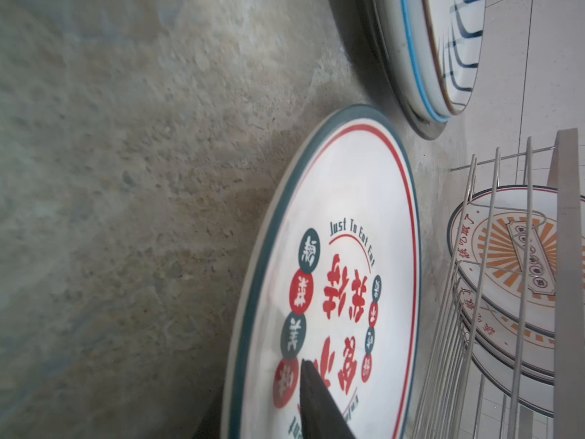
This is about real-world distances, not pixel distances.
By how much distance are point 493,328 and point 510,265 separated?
9.3 cm

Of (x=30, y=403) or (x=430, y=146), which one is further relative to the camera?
(x=430, y=146)

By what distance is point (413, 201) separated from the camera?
0.19 m

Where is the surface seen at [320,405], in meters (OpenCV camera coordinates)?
(0.008, 0.052, 0.071)

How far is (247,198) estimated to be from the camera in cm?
9.3

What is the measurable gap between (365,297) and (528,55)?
0.47 meters

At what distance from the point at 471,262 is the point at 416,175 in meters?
0.10

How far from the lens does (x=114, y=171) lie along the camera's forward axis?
59 mm

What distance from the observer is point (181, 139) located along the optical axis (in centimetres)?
7.3

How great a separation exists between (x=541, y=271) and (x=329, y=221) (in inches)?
11.69

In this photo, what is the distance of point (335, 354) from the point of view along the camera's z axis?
0.420 ft

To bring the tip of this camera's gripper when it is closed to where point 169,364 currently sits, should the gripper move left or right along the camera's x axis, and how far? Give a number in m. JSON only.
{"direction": "left", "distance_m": 0.030}

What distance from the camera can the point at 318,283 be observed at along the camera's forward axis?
114 millimetres

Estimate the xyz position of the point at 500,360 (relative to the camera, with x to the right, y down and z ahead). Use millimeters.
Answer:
(259, 166, 320)

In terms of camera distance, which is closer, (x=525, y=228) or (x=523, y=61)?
(x=525, y=228)

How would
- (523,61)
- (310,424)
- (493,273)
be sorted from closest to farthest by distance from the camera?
(310,424) → (493,273) → (523,61)

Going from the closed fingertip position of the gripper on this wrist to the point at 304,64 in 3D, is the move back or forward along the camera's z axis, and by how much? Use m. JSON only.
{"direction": "forward", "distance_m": 0.026}

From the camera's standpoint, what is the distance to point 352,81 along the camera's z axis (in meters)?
0.15

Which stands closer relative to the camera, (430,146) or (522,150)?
(430,146)

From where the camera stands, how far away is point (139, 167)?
64 millimetres

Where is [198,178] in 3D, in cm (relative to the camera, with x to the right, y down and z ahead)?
(-3.1, -1.2, 7.7)

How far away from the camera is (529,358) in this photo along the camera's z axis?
301mm

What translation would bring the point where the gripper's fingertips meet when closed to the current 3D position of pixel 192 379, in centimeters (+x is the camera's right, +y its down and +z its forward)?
(-2.5, -0.6, -1.3)

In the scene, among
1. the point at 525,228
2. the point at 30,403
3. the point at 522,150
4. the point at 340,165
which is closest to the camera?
the point at 30,403

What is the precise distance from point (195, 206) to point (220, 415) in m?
0.06

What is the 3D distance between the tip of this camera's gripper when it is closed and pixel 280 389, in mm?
6

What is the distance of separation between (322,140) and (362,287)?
0.304 feet
